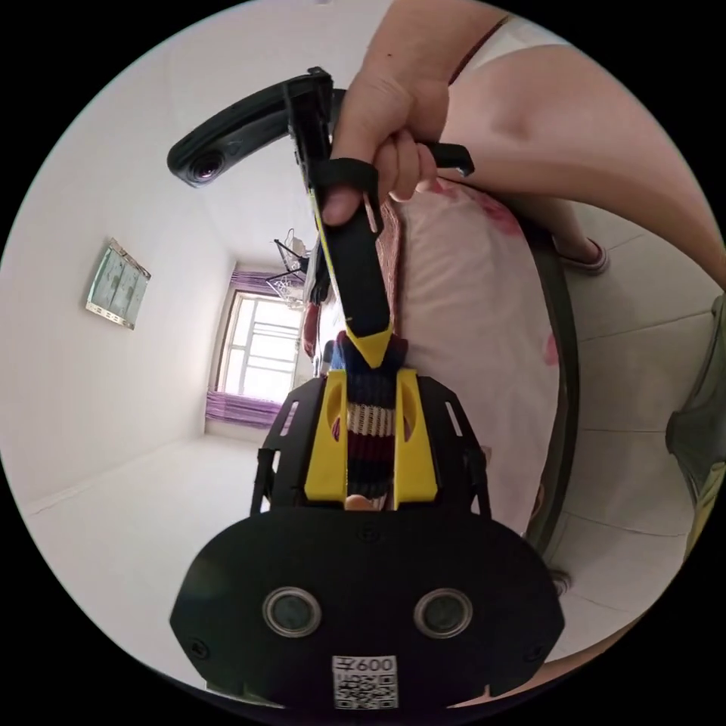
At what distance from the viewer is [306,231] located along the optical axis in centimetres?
387.2

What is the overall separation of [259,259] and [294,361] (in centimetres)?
298.0

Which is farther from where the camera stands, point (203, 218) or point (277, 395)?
point (277, 395)

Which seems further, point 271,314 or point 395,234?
point 271,314

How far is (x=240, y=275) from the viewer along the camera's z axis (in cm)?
508.3

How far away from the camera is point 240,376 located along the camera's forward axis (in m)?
5.211

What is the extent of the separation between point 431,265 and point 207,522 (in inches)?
159.52

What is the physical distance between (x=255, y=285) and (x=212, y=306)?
1.380 m

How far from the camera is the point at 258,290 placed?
17.331 feet

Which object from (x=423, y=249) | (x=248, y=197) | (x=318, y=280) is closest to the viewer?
(x=423, y=249)

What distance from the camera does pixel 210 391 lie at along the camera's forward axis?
182.35 inches

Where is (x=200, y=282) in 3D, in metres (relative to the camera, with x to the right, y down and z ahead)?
(-3.619, -1.912, 3.614)

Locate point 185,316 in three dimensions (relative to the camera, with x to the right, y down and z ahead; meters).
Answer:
(-3.743, -1.109, 3.430)

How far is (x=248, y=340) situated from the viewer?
538.0 centimetres

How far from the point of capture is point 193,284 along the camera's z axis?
3429 millimetres

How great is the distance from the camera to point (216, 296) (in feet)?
14.698

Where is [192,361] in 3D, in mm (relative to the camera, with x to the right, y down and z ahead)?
(-3989, -199, 3975)

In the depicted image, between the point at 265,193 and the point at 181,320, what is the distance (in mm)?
2941

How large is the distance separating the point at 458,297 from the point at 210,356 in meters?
6.170

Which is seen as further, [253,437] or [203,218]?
[253,437]

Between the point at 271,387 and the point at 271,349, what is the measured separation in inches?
41.36

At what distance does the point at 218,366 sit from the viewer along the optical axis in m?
4.909

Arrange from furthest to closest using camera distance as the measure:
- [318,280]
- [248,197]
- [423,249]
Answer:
[248,197], [318,280], [423,249]
